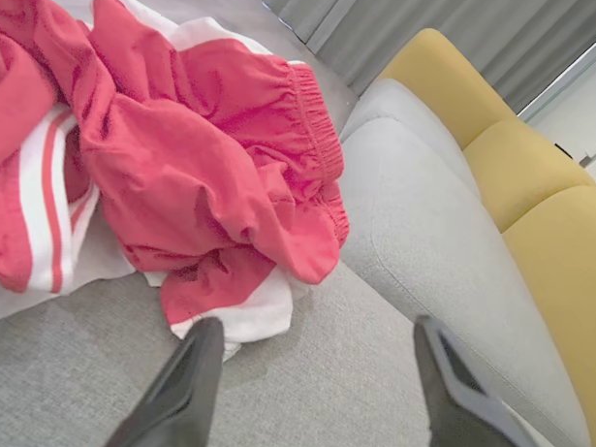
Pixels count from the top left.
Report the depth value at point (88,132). 207 millimetres.
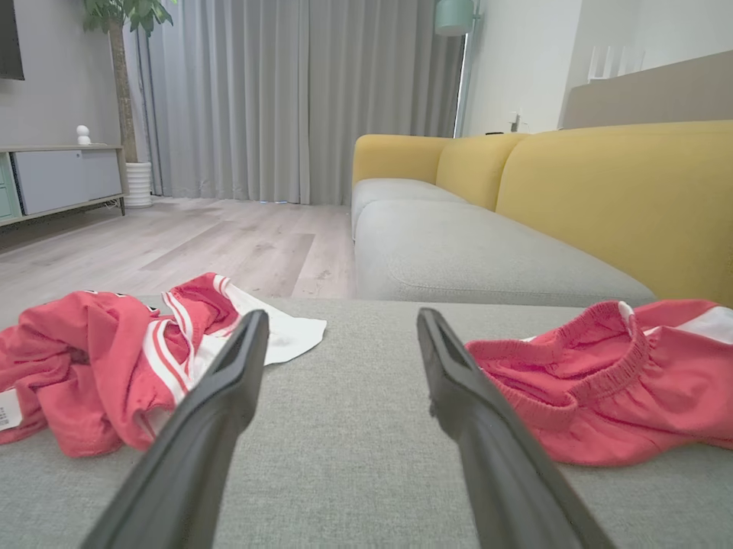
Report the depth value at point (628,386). 270 millimetres.
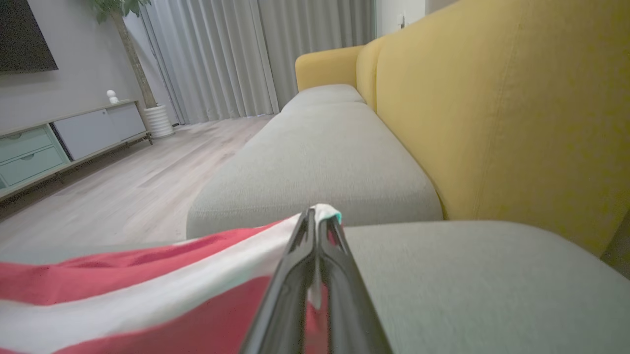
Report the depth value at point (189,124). 3570 millimetres.
